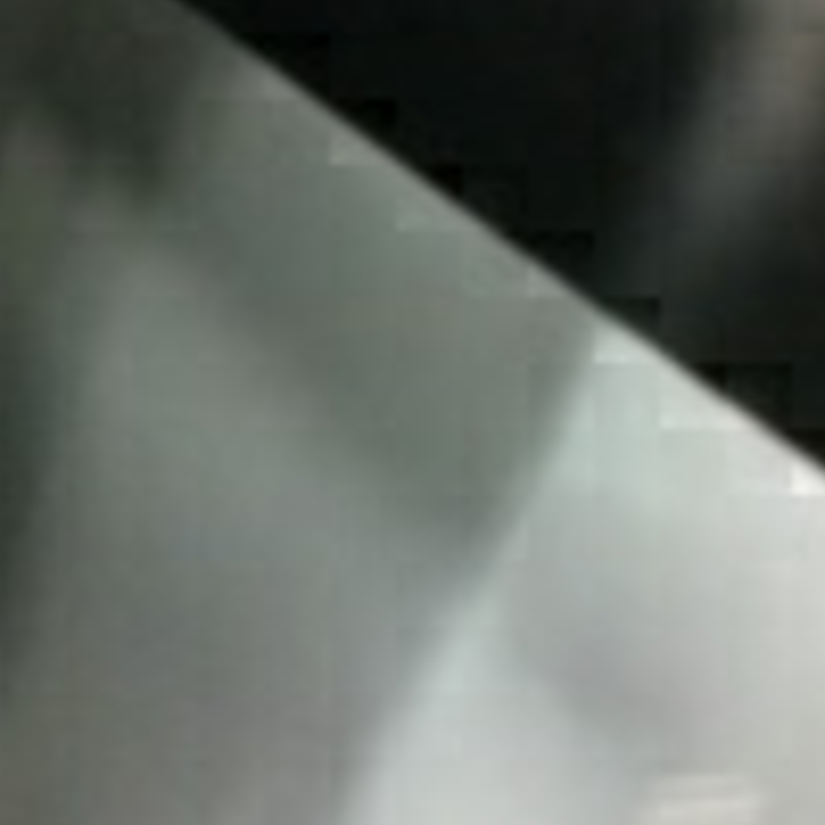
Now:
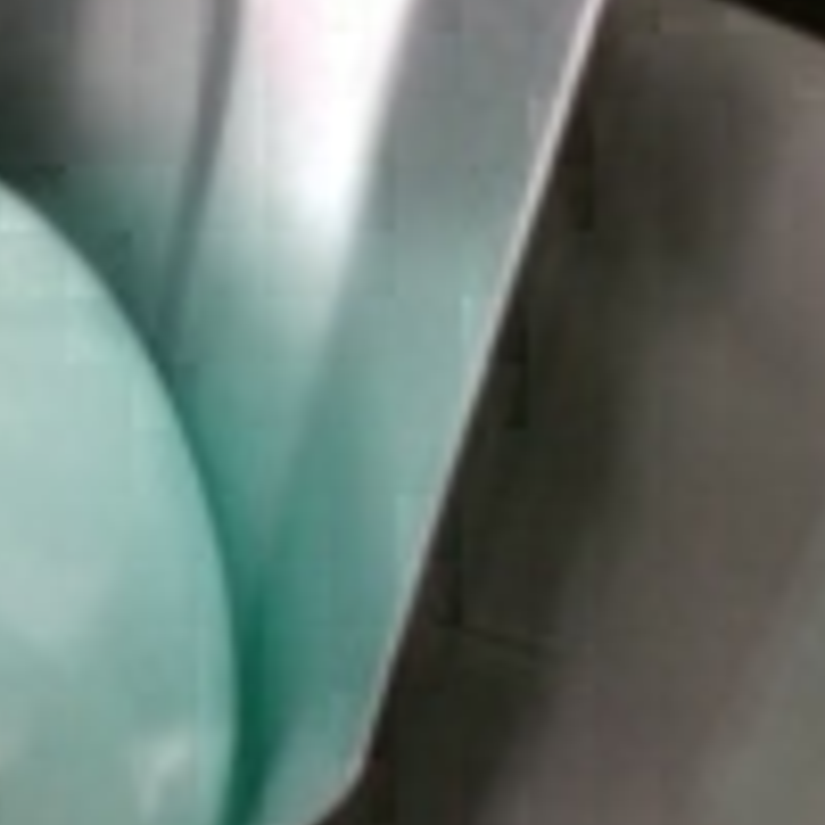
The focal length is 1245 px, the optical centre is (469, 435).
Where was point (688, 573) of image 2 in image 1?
[98, 652]
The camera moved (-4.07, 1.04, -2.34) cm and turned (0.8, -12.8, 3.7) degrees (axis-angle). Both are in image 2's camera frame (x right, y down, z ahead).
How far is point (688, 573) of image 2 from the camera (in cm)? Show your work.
In image 1: (98, 652)
Lens distortion: small
With the camera's turn undone = (98, 652) rotated by (-0.8, 12.8, -3.7) degrees = (400, 675)
Parallax in x = 400 - 688 = -288 px
Pixels from centre = 400 - 469 = -69 px
Depth = (focal length * move right - pixels from centre * move ahead) / parallax = (1245 * (-4.07) - (-69) * (-2.34)) / (-288) = (-5067.15 - 161.46) / (-288) = -5228.61 / (-288) = 18.2 cm
